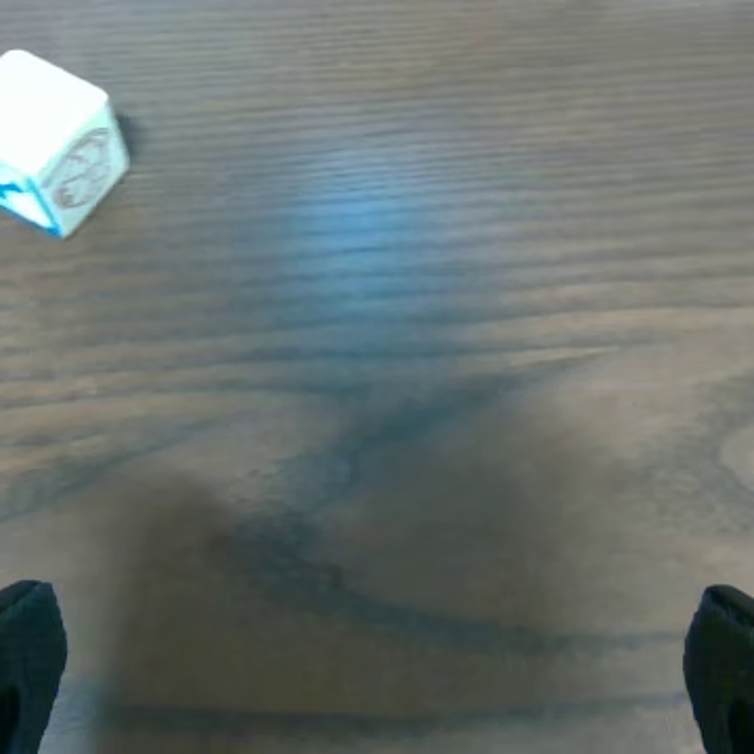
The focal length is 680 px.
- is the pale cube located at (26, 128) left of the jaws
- yep
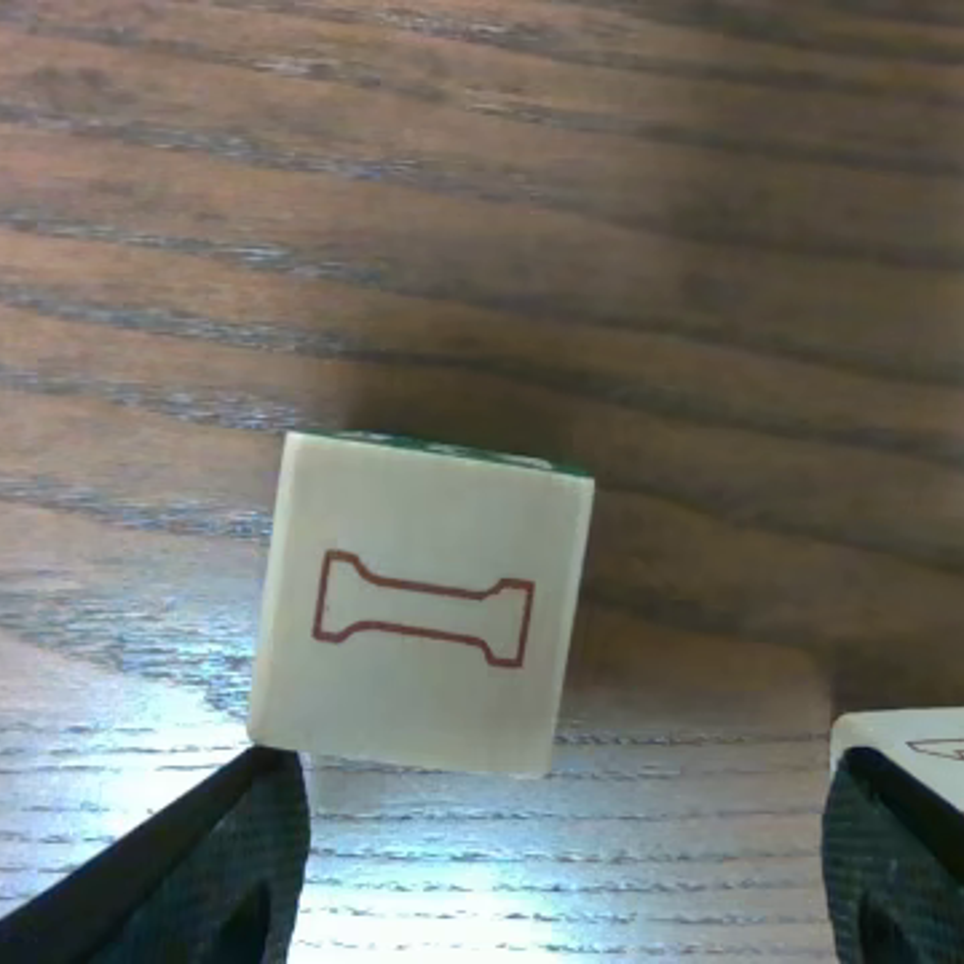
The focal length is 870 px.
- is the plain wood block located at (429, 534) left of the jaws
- yep
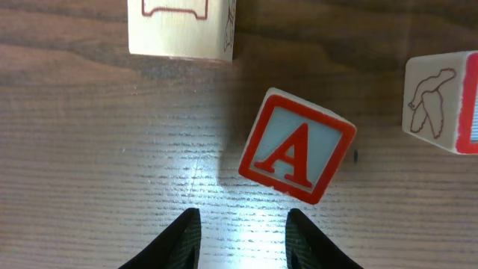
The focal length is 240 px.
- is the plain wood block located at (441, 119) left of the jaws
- nope
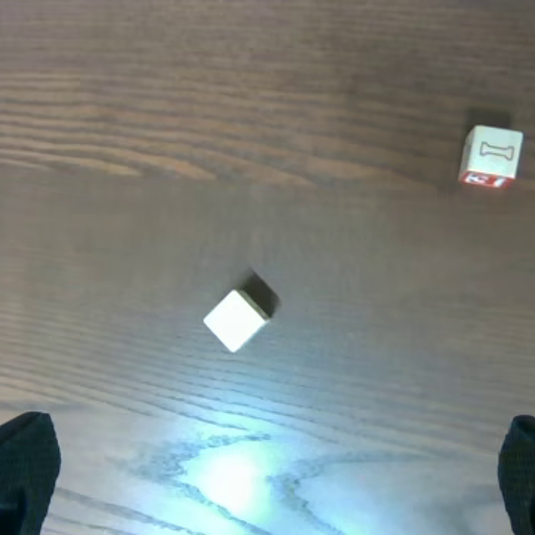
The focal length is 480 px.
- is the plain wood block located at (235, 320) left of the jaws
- yep
